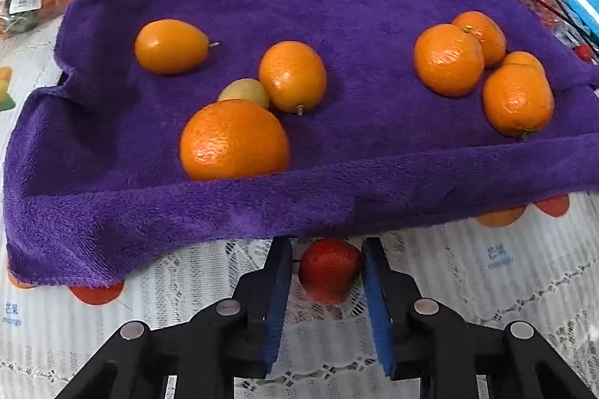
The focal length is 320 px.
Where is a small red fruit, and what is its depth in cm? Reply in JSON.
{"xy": [329, 268], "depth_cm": 10.7}
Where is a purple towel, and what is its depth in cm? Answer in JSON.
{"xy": [357, 11], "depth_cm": 22.1}
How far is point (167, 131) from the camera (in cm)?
14.3
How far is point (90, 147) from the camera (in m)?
0.121
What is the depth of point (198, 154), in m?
0.104
